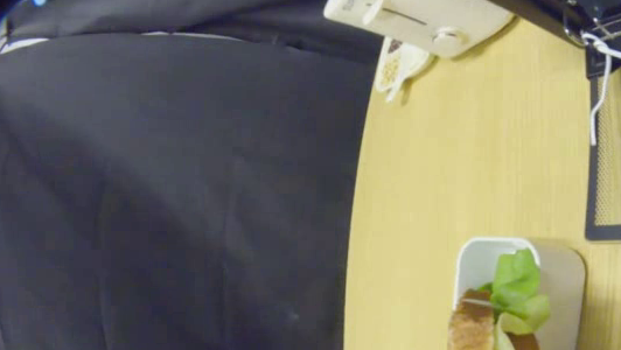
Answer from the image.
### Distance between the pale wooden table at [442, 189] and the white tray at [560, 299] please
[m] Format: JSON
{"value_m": 0.184}

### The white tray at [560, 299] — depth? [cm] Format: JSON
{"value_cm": 14.7}

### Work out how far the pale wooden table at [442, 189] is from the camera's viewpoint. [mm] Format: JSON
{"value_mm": 323}

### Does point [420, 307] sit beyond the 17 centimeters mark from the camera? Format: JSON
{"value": true}

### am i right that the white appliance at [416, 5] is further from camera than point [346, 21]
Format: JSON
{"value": false}

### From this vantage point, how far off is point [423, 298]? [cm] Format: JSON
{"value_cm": 30.2}

